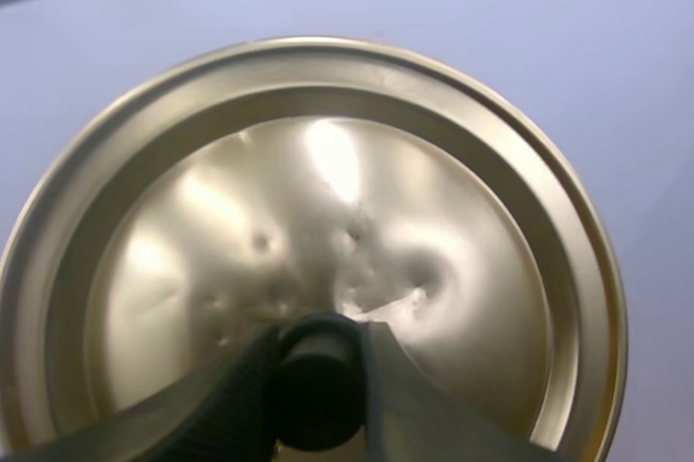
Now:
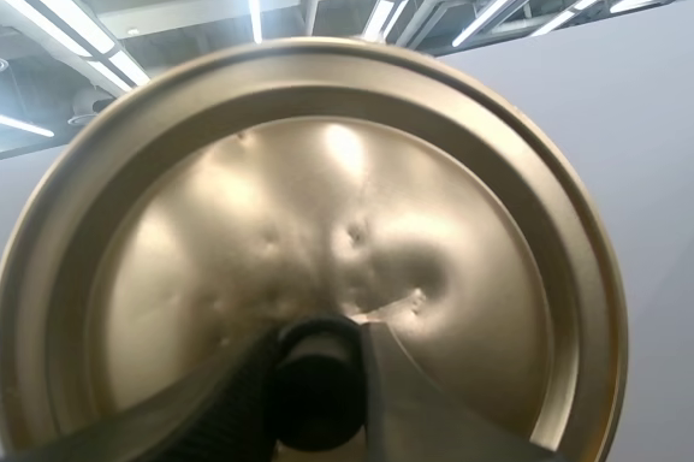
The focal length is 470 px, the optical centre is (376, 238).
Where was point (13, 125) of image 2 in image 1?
out of view
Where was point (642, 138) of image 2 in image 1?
[665, 4]
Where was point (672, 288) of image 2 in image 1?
[685, 180]
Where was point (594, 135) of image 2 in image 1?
[609, 0]
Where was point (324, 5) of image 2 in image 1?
out of view
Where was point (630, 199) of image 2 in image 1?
[646, 78]
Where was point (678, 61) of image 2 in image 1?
out of view
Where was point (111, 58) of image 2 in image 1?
out of view
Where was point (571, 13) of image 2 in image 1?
out of view
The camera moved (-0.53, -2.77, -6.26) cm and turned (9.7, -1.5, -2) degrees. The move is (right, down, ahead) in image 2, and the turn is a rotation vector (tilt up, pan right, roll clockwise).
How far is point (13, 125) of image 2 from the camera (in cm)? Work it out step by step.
Same point in image 1: out of view, so can't triangulate
Depth ≈ 378.9 cm
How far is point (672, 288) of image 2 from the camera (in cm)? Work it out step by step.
Same point in image 1: (685, 180)
Lens distortion: small
Corrected for the turn = (685, 180) rotated by (-9.7, 1.5, 2) degrees = (702, 271)
Disparity in x = 702 - 672 = 30 px
Pixels from centre = 702 - 376 = 326 px
Depth = (focal length × move right - pixels from centre × move ahead) / disparity = (470 × (-0.53) - 326 × (-6.26)) / 30 = (-249.1 - (-2040.76)) / 30 = 1791.66 / 30 = 59.7 cm
